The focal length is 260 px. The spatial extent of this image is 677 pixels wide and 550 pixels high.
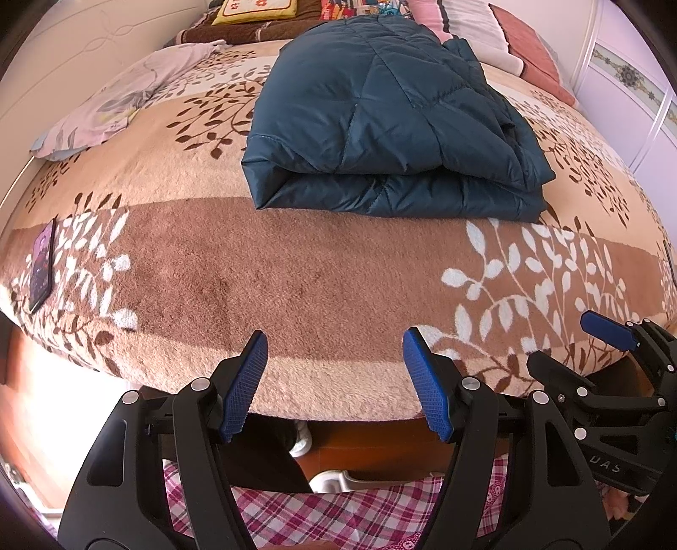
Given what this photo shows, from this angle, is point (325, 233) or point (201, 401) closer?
point (201, 401)

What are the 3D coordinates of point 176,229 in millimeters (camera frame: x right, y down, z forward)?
(-142, -36, 199)

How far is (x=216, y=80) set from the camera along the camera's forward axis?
15.79 inches

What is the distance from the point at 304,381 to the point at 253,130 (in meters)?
0.168

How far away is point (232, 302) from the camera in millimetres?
175

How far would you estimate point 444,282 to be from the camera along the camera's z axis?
7.23 inches

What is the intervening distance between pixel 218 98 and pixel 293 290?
1.270 ft

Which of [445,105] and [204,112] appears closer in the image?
[445,105]

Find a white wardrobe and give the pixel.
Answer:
(635, 97)

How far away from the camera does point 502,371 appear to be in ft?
0.499

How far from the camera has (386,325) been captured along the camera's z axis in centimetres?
17.0

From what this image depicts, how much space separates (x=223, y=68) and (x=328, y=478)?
101.1 centimetres

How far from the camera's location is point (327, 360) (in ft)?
0.524

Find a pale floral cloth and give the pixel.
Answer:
(110,105)

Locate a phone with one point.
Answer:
(42, 264)

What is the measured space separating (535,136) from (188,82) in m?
0.679

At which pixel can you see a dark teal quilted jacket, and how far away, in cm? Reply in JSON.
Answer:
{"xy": [381, 126], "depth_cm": 13.8}

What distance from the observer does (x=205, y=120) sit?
0.296m

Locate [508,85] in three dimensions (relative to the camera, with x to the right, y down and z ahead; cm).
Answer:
(54.1, -57.2, 50.2)

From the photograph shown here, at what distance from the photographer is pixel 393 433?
1.679ft

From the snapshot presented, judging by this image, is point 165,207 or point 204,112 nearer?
point 165,207
